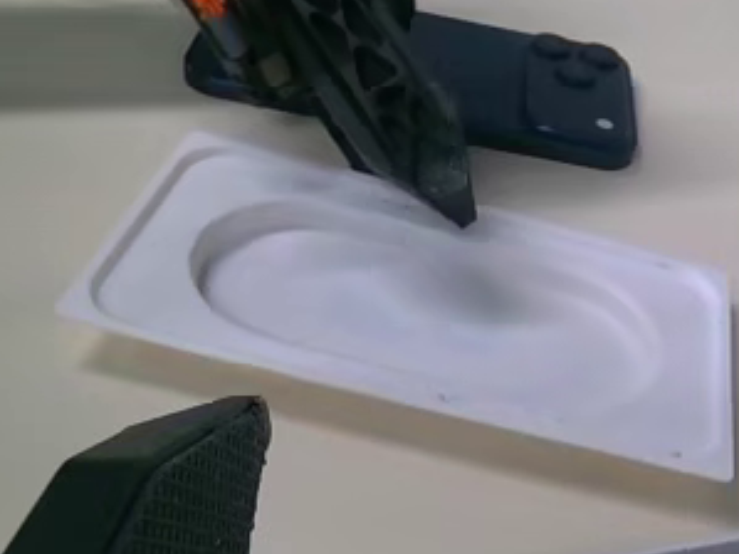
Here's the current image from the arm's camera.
Question: the camera and point x=530, y=191 more than 50 centimetres apart? Answer in JSON.
Answer: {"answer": false}

Question: Between point x=119, y=461 and point x=735, y=367, what's the distance? [centimeters] Answer in JSON.
Answer: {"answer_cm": 23.6}

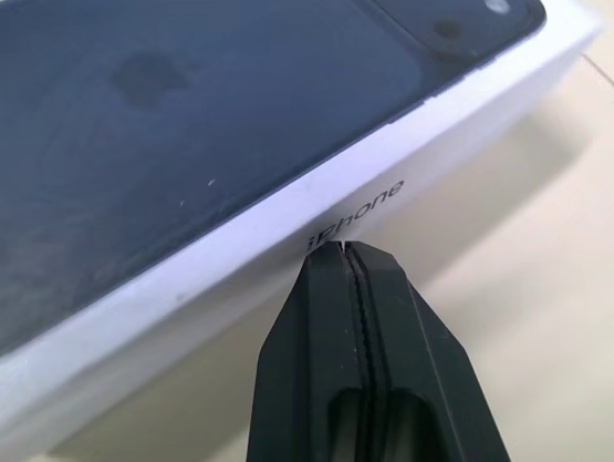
Question: the camera and point x=29, y=316 more than 10 centimetres apart? Answer in JSON.
Answer: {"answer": false}

Question: Between point x=326, y=324 and point x=29, y=316, what's the distance? [centimeters] Answer in JSON.
Answer: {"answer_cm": 4.9}

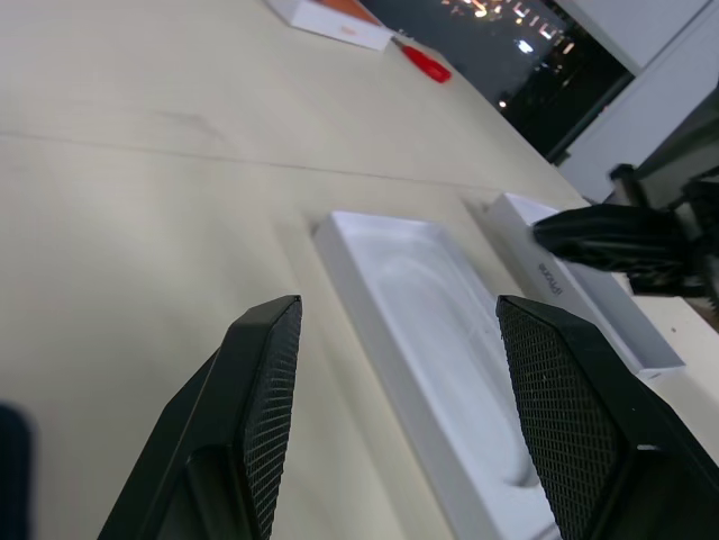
Question: the camera and point x=612, y=236 more than 40 centimetres apart? Answer in JSON.
Answer: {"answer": false}

Question: Between point x=612, y=236 and point x=604, y=360, what's the distance? [centimeters] Answer in JSON.
Answer: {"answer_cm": 16.9}

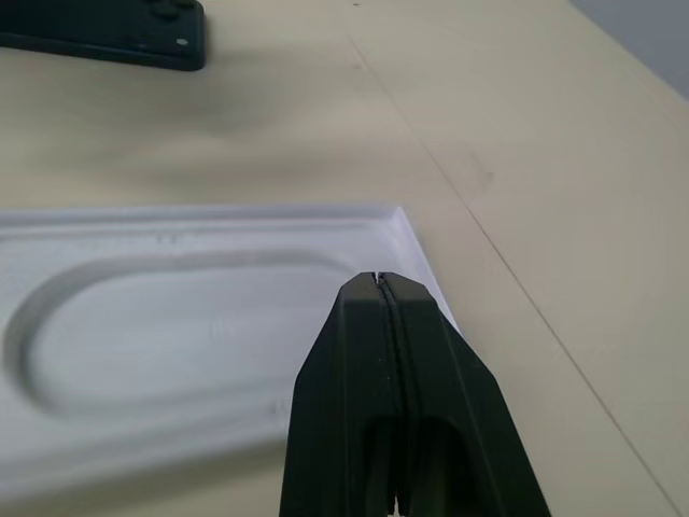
Question: the camera and point x=120, y=274 more than 10 centimetres apart? Answer in JSON.
Answer: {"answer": true}

Question: Between point x=180, y=223 and point x=120, y=274, what's the distance? [centimeters] Answer in JSON.
Answer: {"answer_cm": 3.2}

